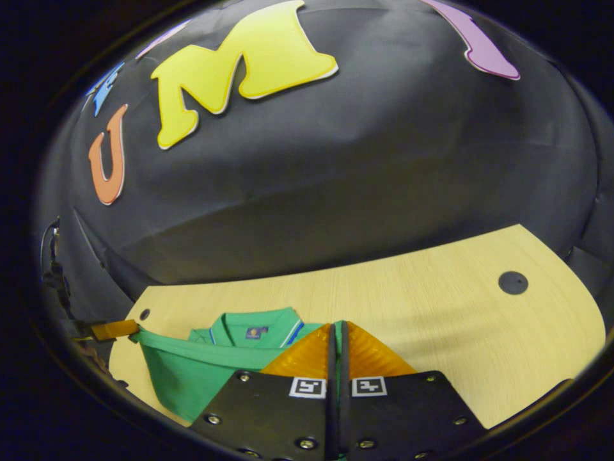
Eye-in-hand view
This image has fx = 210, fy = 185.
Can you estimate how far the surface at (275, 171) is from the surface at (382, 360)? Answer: Approximately 10.8 inches.
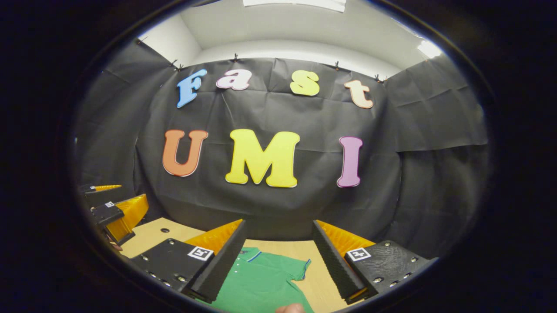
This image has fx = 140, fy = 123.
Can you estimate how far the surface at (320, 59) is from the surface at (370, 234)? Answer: Approximately 61.9 inches.
